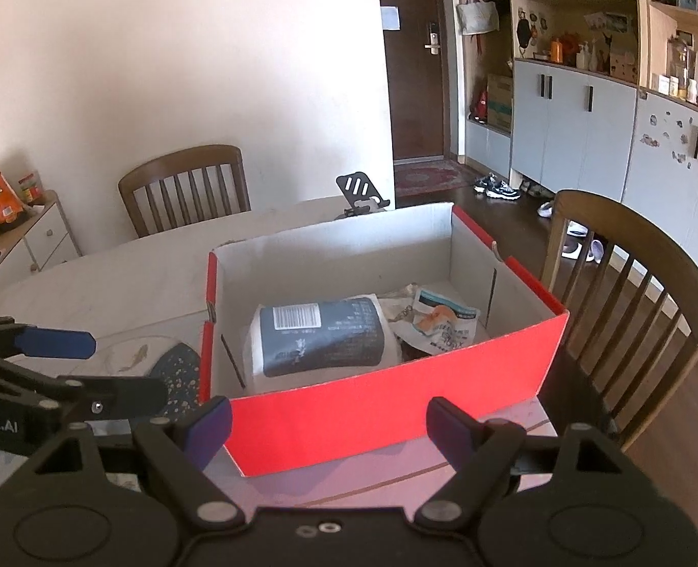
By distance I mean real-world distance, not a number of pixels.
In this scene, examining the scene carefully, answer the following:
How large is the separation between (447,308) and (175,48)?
1.223 meters

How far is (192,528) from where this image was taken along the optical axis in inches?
1.78

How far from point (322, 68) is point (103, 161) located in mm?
848

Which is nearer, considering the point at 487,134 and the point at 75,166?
the point at 75,166

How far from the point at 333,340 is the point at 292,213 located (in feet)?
1.572

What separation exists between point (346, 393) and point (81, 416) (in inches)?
6.54

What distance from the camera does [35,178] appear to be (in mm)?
1013

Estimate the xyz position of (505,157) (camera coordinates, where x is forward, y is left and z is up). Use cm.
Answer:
(252.2, -114.5, 94.2)

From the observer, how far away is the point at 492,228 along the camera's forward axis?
217.8cm

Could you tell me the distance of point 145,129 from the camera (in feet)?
3.666

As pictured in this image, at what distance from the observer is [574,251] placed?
71.53 inches

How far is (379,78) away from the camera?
4.080ft

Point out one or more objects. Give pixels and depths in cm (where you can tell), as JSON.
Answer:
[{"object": "white packet", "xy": [441, 323], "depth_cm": 34.7}, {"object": "black phone stand", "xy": [362, 193], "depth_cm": 60.5}, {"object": "bag", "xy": [318, 338], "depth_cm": 26.6}, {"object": "wooden chair", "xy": [635, 292]}]

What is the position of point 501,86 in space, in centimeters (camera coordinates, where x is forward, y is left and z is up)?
(228.7, -109.0, 141.3)

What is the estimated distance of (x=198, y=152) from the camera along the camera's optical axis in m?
1.175

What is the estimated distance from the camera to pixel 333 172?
141.5 cm

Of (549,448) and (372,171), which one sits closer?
(549,448)

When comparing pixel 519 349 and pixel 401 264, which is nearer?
pixel 519 349
